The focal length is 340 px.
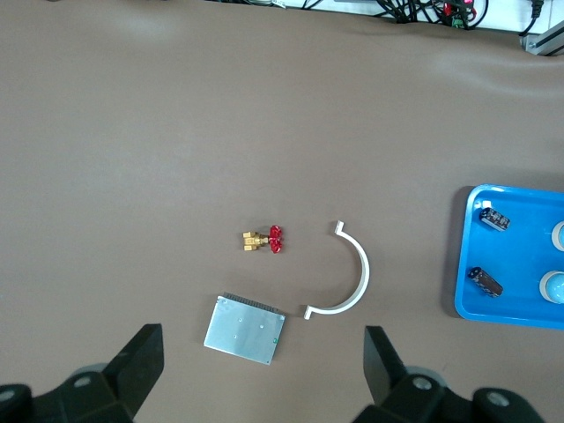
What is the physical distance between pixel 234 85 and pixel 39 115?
38.0 cm

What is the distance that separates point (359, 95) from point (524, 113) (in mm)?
335

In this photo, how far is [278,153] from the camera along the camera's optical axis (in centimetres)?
66.6

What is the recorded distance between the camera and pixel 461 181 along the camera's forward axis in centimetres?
67.7

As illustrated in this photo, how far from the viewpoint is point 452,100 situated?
26.52 inches

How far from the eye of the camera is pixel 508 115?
677 mm

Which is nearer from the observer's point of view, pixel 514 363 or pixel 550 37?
pixel 550 37

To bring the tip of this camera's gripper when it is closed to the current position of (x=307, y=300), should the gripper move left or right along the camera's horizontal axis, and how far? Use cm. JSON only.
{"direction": "right", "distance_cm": 5.6}

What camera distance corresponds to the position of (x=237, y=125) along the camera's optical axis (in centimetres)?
66.2

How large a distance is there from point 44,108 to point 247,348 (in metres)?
0.60

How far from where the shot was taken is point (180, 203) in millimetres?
662

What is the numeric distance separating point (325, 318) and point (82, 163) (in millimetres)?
562

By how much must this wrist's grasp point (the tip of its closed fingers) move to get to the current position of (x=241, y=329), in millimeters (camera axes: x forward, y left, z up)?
(468, 69, -149)

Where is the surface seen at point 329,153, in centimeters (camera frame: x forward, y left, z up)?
(66.9, -8.7, 12.0)

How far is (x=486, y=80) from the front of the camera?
0.68 m

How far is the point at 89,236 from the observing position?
2.162 ft

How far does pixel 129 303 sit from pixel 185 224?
19.1 cm

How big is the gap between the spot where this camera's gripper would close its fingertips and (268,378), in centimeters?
57.3

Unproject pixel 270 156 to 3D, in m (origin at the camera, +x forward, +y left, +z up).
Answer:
(0.665, 0.027, 0.114)

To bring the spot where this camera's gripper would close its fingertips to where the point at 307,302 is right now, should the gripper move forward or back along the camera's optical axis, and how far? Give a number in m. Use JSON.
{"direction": "forward", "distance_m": 0.509}

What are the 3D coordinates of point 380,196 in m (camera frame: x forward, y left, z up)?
(0.673, -0.188, 0.036)

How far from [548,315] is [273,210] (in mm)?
590

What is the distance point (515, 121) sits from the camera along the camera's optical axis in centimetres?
67.8
